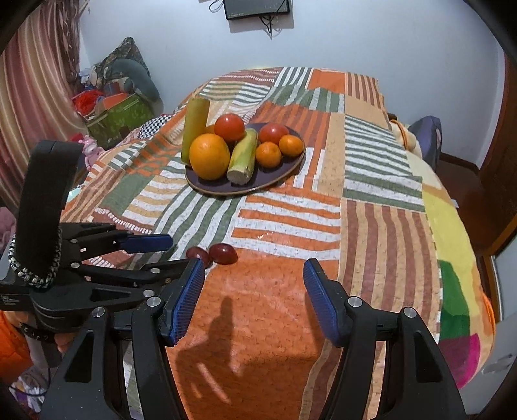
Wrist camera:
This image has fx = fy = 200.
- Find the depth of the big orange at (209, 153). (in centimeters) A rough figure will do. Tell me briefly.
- Seen from the camera, the big orange at (209, 153) lies at a depth of 25cm.
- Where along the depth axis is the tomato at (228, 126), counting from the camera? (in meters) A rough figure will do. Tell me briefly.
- The camera sees the tomato at (228, 126) at a depth of 0.27m.
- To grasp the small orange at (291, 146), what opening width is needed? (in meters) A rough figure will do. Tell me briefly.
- The true width of the small orange at (291, 146) is 0.04m.
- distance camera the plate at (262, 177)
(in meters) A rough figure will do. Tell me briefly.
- The estimated depth of the plate at (262, 177) from the camera is 0.27m.
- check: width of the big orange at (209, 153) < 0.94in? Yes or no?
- No
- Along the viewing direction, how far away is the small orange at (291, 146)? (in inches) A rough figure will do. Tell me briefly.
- The depth of the small orange at (291, 146) is 10in.
